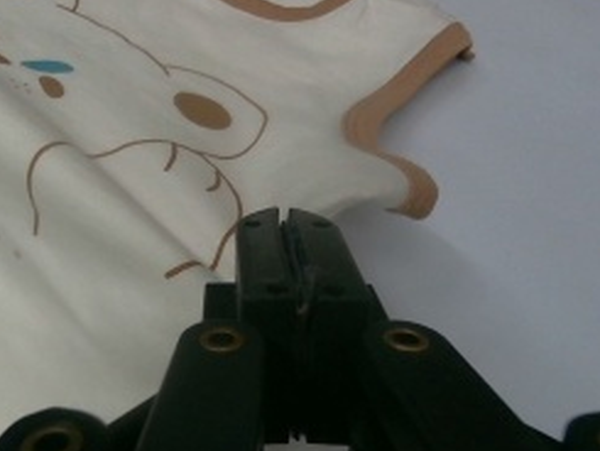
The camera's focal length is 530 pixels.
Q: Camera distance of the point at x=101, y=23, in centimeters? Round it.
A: 22
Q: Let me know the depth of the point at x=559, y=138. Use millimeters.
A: 218
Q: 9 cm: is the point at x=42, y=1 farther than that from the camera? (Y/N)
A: Y
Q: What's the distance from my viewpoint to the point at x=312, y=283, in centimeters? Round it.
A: 8
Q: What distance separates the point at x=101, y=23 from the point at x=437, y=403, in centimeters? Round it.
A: 21
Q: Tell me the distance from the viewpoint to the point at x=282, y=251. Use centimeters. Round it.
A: 9
